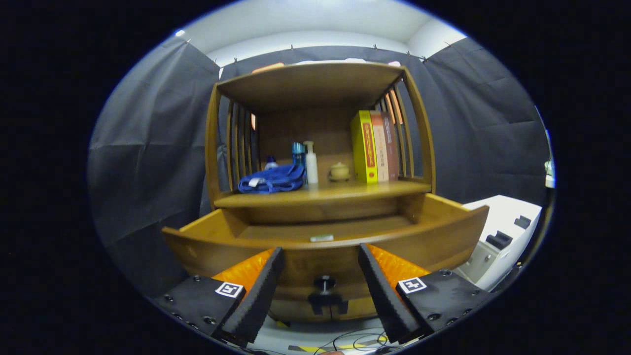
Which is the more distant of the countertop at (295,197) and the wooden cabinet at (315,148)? the wooden cabinet
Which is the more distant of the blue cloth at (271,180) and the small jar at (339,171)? the small jar
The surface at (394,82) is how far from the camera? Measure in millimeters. 397 mm
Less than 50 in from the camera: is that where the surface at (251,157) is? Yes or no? yes
